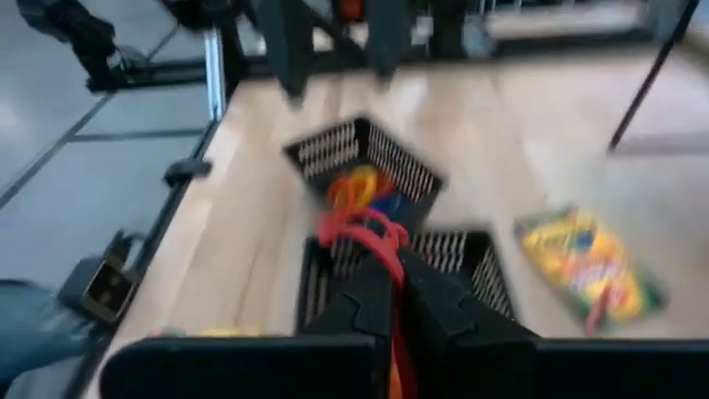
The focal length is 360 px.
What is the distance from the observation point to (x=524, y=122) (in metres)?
0.481

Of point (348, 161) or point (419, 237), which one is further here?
point (348, 161)

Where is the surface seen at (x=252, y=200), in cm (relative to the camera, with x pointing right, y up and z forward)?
(-12.4, 0.2, 42.6)

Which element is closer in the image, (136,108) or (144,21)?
(136,108)

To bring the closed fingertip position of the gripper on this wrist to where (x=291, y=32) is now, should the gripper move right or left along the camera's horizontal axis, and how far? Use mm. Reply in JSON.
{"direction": "left", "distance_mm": 35}

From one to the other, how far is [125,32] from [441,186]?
368.0 cm

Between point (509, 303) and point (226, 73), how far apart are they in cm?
54.9

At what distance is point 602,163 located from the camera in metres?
0.415

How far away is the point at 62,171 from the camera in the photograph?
74.34 inches

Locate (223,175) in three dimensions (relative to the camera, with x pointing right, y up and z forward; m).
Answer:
(-0.172, 0.033, 0.462)

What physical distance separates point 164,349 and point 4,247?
2140 mm

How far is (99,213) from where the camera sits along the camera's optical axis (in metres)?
1.640

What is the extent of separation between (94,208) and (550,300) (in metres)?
1.950

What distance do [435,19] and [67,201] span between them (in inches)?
76.42

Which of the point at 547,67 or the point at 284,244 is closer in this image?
the point at 284,244

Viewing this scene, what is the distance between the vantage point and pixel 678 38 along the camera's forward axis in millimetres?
330

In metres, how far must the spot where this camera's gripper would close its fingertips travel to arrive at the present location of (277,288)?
0.254

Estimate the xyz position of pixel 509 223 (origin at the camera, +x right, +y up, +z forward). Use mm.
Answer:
(157, -22, 367)

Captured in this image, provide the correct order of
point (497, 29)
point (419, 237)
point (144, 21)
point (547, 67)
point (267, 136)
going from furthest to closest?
point (144, 21), point (497, 29), point (547, 67), point (267, 136), point (419, 237)

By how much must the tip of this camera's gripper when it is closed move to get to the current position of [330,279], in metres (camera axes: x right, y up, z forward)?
(-0.034, -0.055, 0.227)

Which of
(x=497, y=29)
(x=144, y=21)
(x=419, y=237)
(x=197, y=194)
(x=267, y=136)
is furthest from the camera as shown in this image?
(x=144, y=21)

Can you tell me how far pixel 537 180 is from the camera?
0.405 metres

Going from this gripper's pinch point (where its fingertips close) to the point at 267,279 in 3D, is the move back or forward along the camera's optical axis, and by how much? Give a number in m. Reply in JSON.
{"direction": "forward", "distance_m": 0.238}

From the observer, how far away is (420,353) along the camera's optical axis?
0.249ft

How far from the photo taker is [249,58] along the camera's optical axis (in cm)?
63.7

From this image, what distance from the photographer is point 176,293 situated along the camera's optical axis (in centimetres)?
34.6

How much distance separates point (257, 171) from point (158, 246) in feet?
0.474
